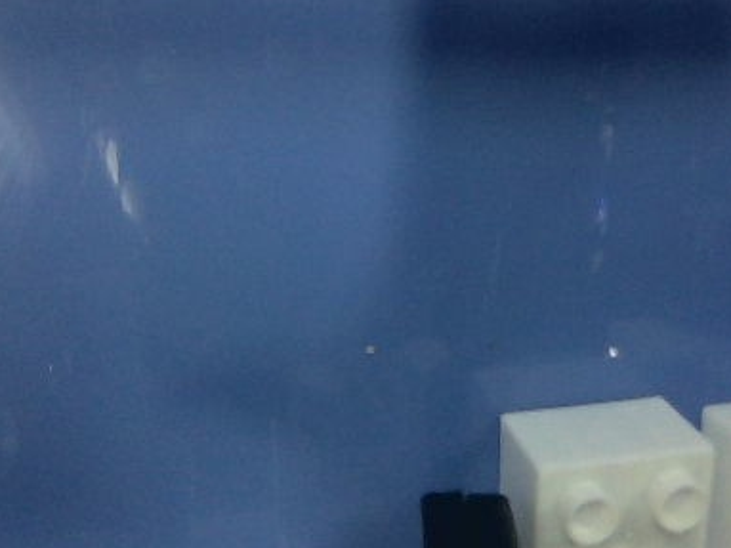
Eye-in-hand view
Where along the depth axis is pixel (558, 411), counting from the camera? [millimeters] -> Approximately 160 mm.
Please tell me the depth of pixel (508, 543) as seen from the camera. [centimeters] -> Its depth is about 13.9 cm.
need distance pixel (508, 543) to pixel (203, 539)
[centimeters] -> 5.4 cm or so.
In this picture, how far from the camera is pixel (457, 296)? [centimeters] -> About 15.2 cm from the camera.
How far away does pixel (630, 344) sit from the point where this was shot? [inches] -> Roughly 6.3 in from the viewpoint.
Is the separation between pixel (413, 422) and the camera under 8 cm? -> No.
